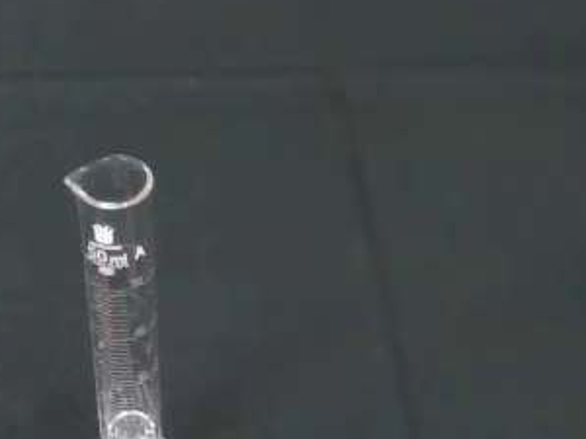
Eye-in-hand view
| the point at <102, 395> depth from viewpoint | 49.0 centimeters |
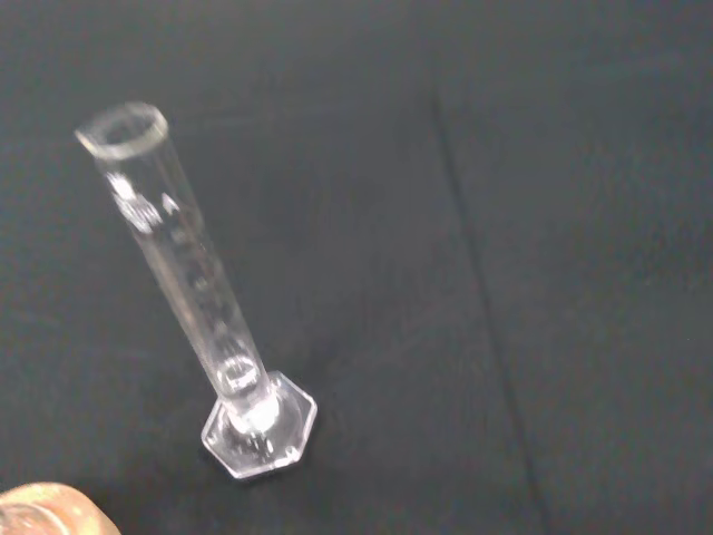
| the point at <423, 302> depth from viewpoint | 41.9 centimeters |
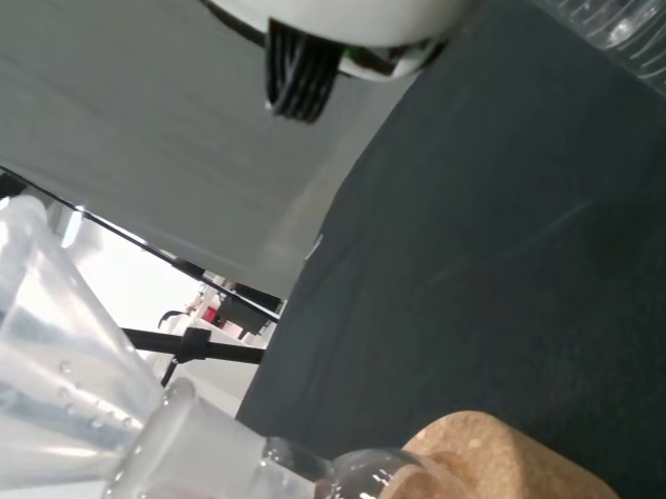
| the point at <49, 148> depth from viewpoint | 195.4 centimeters |
